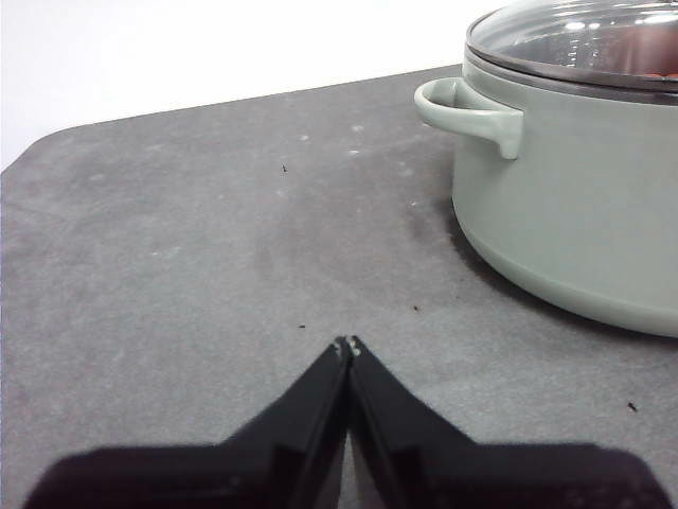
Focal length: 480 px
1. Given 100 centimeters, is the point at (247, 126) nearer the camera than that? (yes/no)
yes
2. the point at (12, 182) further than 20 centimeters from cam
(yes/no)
yes
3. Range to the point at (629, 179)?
around 20.7 centimeters
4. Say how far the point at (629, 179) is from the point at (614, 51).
around 19.7 centimeters
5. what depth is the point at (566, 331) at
around 27.5 centimeters
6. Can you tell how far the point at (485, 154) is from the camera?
around 26.4 centimeters
